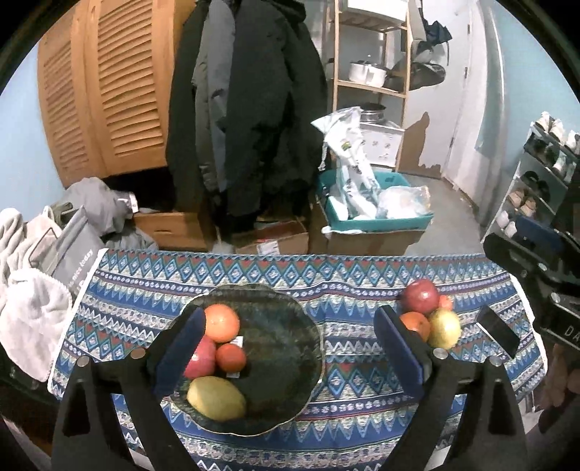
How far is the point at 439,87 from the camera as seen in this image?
42.61 inches

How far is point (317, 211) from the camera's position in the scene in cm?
72.2

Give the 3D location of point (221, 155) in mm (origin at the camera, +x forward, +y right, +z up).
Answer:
(544, -178, 237)

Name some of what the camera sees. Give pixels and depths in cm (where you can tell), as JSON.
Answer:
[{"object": "grey bag", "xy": [69, 246]}, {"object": "tablecloth", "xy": [348, 283], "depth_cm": 39.4}, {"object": "yellow fruit", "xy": [216, 399], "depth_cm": 21.5}, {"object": "small tomato", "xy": [230, 357], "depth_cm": 28.0}, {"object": "red apple", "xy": [199, 359], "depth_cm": 25.7}, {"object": "dark glass plate", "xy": [286, 348]}]

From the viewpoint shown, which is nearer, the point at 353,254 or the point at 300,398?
the point at 300,398

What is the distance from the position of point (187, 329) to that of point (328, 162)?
74.0 cm

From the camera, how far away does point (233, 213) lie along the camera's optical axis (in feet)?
2.06

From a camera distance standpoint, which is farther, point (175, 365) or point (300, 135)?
point (300, 135)

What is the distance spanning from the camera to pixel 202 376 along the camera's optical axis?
0.24m

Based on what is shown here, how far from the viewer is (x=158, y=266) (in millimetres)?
419

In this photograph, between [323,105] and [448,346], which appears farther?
[323,105]

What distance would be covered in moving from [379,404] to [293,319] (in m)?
0.19

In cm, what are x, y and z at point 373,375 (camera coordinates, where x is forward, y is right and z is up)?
(27.8, 13.0, -20.0)

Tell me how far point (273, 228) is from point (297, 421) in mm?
699

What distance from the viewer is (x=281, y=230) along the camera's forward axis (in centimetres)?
84.7

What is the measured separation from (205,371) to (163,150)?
672 mm

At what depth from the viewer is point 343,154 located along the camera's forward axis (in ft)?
1.79

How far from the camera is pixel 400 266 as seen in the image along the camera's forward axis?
0.43 m
